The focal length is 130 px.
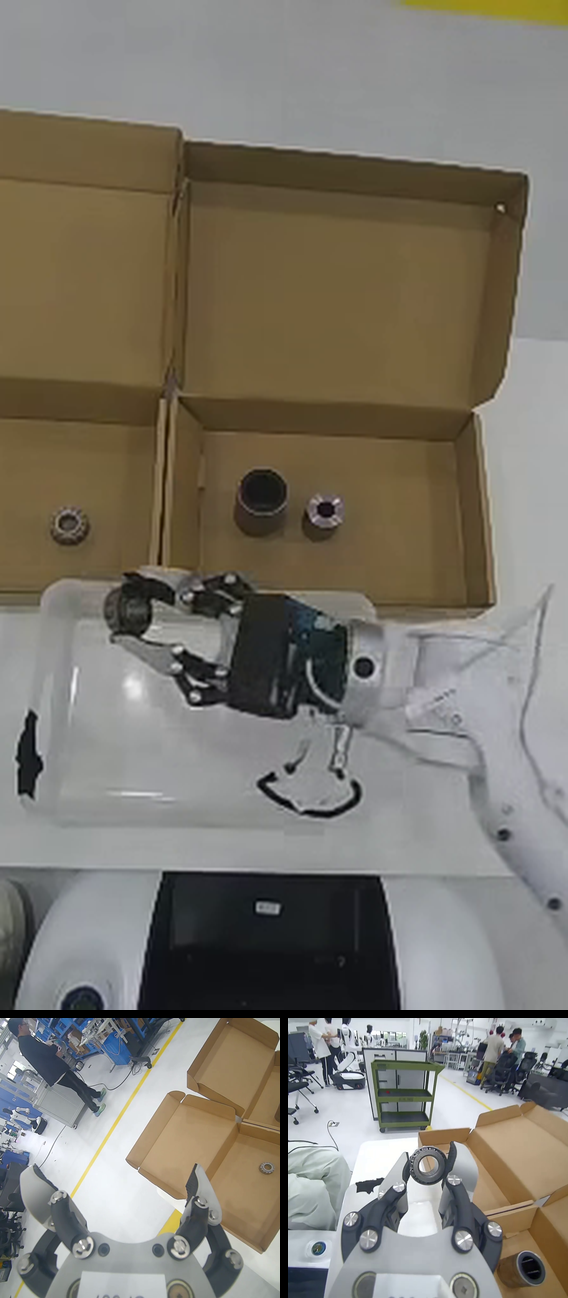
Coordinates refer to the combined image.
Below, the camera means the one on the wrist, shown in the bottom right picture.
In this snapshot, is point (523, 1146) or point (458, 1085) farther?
point (458, 1085)

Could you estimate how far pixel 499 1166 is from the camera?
37.8 cm

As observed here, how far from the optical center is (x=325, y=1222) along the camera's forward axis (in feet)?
1.691

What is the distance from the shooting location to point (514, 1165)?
35.4 cm

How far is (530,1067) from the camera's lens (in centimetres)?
276.6

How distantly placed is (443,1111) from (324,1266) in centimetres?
215.0

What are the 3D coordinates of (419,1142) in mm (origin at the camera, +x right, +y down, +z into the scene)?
(-33, -57, 455)

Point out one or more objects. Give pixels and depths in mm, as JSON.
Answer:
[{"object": "tapered roller bearing", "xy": [426, 1178], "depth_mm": 121}]

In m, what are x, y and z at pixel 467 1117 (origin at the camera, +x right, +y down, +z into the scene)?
(0.611, -0.630, 1.980)

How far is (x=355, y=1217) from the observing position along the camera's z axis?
7.0cm

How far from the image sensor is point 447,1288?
0.044 m

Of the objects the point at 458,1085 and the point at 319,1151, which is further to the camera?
the point at 458,1085

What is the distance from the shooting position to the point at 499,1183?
0.377m

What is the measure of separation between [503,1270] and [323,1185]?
64.5cm

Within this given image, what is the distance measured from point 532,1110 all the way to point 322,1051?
3.579 metres

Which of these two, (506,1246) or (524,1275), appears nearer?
(524,1275)

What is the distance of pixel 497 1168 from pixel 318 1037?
3.606 metres

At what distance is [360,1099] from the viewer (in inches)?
92.23
